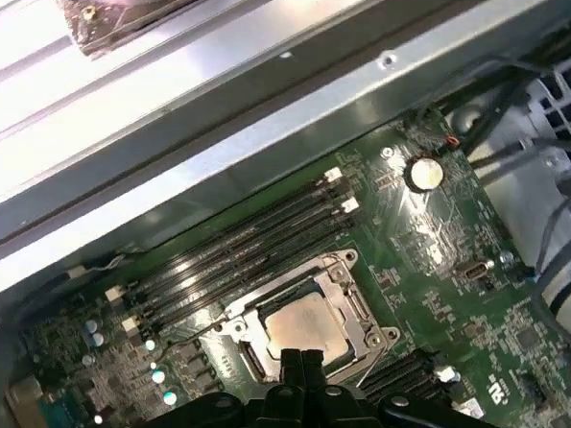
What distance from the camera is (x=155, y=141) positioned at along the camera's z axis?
0.296ft

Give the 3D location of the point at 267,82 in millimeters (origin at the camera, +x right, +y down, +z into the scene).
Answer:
(-4, -32, 92)

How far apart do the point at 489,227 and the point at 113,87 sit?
272 mm

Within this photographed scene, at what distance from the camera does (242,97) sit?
9.2 centimetres

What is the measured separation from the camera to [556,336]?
24.2 cm

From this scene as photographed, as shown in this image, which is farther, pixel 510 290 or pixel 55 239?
pixel 510 290

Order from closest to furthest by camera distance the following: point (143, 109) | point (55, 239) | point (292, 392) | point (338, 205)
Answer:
point (55, 239)
point (292, 392)
point (338, 205)
point (143, 109)

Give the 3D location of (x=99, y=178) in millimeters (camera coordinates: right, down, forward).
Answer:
(-44, -9, 90)

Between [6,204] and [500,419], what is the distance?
28.4cm

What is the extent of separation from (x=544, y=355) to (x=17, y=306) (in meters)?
0.304

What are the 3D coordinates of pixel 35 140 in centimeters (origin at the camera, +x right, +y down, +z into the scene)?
(-17.6, -5.2, 26.3)

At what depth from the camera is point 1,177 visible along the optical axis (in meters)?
0.261

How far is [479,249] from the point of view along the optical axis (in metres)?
0.243

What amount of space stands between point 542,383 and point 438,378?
0.072m

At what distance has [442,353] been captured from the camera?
0.230 metres

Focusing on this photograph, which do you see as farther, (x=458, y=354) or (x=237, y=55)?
(x=237, y=55)

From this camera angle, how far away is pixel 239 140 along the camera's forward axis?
92 mm

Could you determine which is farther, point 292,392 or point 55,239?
point 292,392

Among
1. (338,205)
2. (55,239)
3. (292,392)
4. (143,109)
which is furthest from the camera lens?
(143,109)

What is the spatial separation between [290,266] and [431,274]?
0.089 m

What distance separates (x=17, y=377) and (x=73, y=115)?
0.565 feet

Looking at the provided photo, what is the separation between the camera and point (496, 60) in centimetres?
23.4

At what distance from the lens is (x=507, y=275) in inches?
9.54
